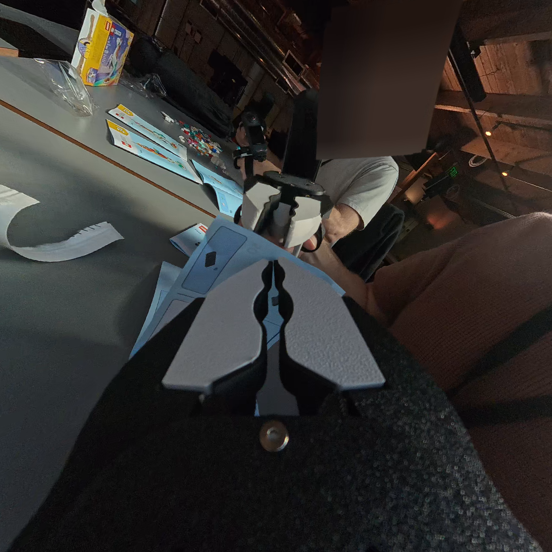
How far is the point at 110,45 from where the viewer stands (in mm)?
543

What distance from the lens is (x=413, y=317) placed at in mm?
332

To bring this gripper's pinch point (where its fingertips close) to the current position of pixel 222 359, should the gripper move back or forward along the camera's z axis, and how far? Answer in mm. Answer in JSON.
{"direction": "back", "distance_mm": 74}

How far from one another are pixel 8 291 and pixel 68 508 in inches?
7.23

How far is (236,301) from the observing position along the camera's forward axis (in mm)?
93

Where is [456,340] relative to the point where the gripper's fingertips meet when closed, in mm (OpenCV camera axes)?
(208, 84, 123)

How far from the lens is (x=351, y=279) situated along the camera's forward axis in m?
0.450

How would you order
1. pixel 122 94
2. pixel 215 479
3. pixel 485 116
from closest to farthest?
pixel 215 479 → pixel 122 94 → pixel 485 116

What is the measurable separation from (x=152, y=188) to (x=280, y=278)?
375mm

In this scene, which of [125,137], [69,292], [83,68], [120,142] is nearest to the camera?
[69,292]

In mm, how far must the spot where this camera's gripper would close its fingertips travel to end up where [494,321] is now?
262

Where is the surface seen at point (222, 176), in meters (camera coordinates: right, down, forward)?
(-0.166, -0.307, 0.711)

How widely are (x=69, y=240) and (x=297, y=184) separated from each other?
0.743 feet

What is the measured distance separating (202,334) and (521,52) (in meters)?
4.939

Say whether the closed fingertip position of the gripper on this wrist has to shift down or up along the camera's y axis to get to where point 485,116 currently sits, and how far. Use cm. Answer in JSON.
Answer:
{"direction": "up", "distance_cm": 265.5}

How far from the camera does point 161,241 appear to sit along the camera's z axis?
29.7 centimetres

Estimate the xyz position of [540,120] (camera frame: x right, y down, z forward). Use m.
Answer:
(3.444, -2.026, 3.014)

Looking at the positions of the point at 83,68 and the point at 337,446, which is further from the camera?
the point at 83,68

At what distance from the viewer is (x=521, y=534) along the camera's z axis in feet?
0.135

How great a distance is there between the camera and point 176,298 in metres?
0.142

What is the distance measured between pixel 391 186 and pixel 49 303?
0.878m

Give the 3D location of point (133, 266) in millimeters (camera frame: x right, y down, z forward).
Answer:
(-147, -10, 239)

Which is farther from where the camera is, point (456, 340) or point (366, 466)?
point (456, 340)

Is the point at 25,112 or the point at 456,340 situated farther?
the point at 25,112

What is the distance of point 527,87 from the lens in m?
3.116

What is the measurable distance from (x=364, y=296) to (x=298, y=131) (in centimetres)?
31.2

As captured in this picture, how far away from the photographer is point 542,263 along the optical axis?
0.247 m
